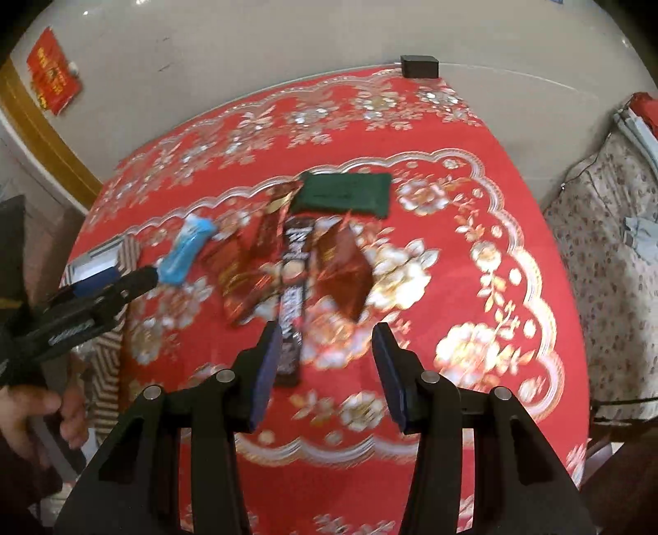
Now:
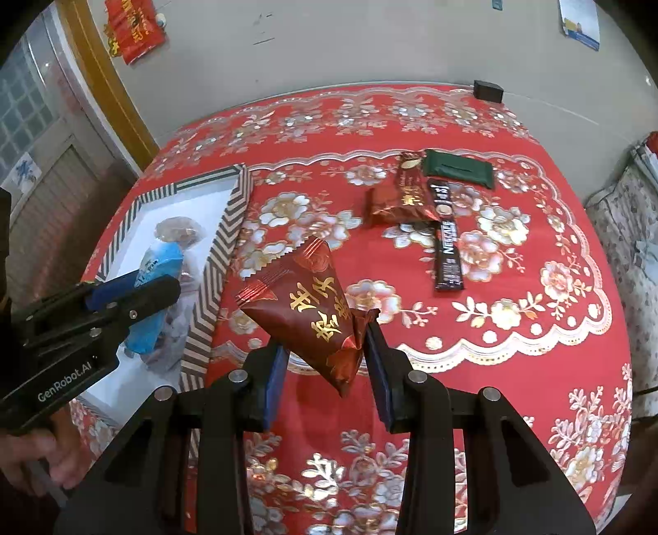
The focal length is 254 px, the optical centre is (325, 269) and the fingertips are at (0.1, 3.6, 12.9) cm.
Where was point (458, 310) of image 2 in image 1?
[295, 406]
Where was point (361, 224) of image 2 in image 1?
[211, 295]
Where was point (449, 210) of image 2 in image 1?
[300, 268]
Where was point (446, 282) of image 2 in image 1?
[275, 376]
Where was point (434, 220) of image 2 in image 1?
[278, 286]
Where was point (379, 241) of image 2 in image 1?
[221, 319]
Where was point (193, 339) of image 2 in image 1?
[99, 410]
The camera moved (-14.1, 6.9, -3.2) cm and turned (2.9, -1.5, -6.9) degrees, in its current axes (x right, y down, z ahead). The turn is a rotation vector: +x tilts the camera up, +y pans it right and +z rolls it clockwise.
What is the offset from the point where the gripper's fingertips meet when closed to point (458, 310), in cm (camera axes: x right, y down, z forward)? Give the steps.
Same point in image 1: (295, 406)
Lens distortion: too large to triangulate
Depth: about 19.0 cm
Right of the camera: about 11.1 cm
Down from the camera: about 3.5 cm
From the fingertips = (right, down, depth) - fingertips = (11.1, 3.5, 19.0) - (0.1, 3.6, 12.9) = (11.0, -0.1, 6.1) cm
Is that point where the fingertips would close? no
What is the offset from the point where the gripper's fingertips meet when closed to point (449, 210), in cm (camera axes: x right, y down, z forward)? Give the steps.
Same point in image 1: (300, 268)
Lens distortion: too large to triangulate
Depth: about 23.3 cm
Right of the camera: about 12.7 cm
Down from the camera: about -6.1 cm
From the fingertips = (right, down, depth) - fingertips = (12.7, -6.1, 23.3) - (0.1, 3.6, 12.9) = (12.6, -9.7, 10.4) cm
Is that point where the fingertips would close? no
